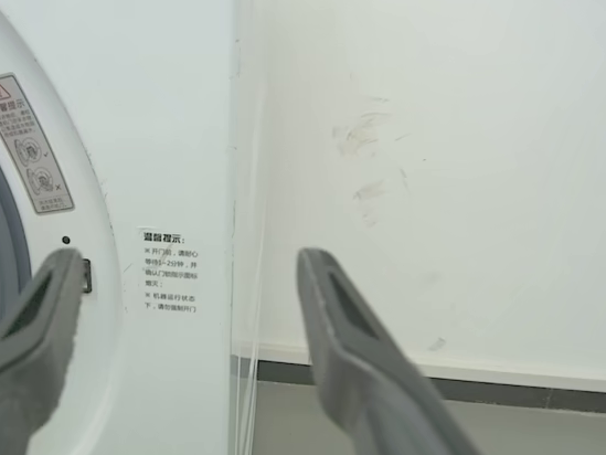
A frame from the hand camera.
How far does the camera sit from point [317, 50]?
It's roughly 835 mm from the lens.
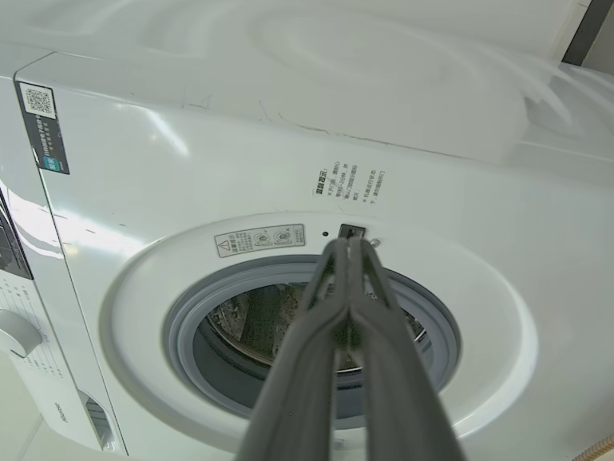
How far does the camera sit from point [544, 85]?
It's roughly 515 mm from the lens.
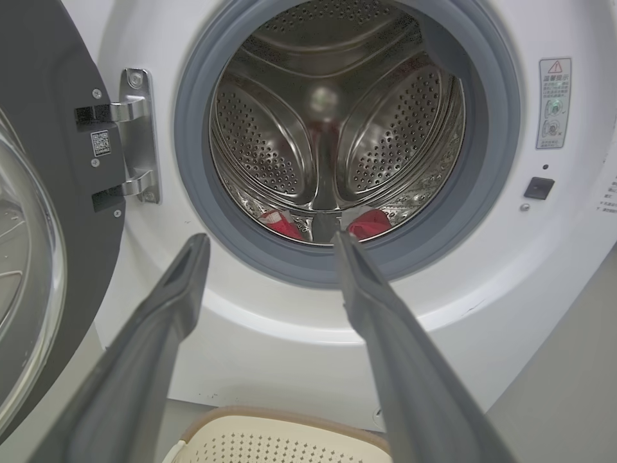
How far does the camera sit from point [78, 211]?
It's roughly 257 mm from the lens.
